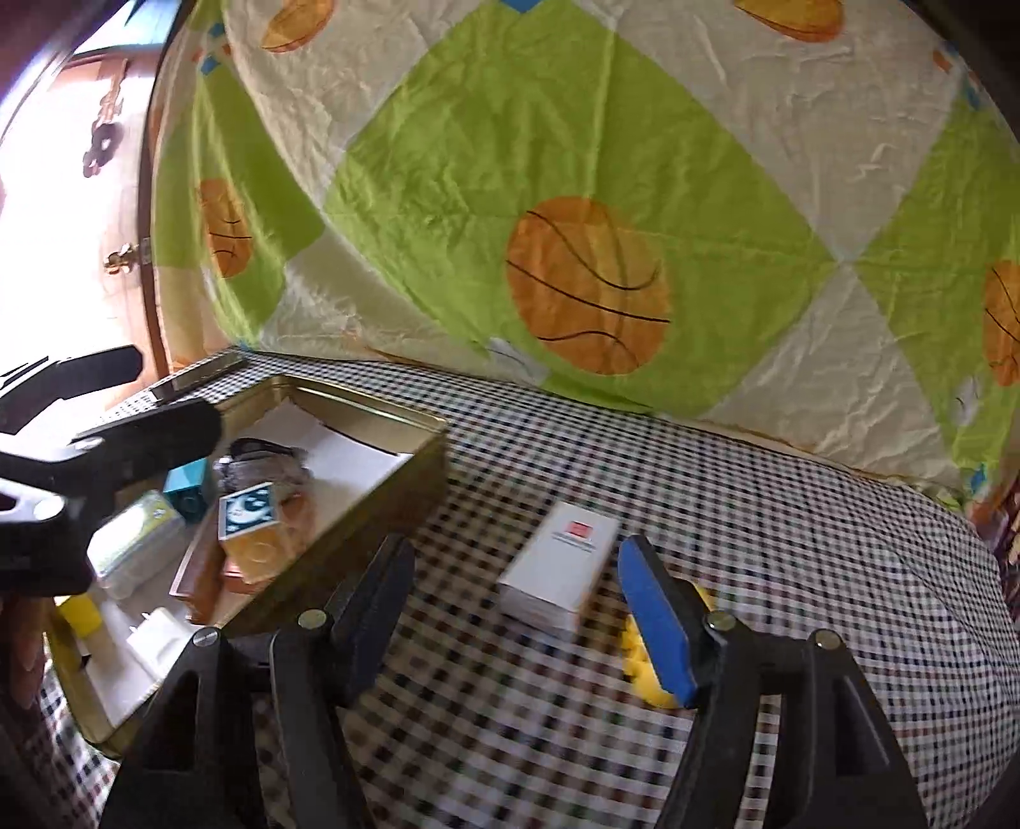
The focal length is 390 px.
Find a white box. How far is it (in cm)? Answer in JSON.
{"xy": [564, 565], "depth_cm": 19.1}
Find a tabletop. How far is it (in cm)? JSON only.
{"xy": [797, 511], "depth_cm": 26.8}
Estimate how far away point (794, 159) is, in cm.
20.3
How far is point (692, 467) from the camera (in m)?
0.316
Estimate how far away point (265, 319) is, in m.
0.438
